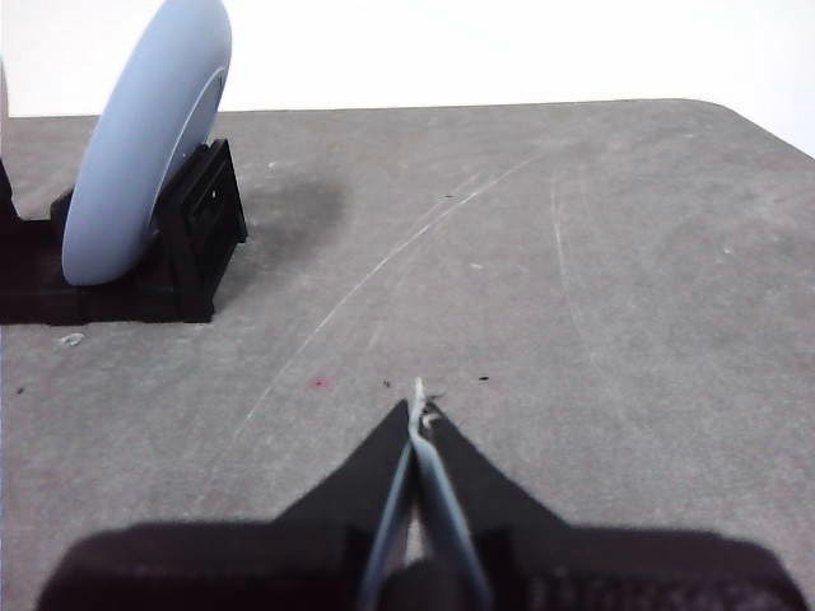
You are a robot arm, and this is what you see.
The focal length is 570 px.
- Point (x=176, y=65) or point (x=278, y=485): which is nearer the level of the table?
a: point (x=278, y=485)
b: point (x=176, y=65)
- a
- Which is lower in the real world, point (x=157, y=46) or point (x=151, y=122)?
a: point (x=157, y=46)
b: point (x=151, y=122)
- b
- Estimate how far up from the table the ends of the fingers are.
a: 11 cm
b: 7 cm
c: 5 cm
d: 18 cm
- a
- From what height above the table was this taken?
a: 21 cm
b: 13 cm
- a
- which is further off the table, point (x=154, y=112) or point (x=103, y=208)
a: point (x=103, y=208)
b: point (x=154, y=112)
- b
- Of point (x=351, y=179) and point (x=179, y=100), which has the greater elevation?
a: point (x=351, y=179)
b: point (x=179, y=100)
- b
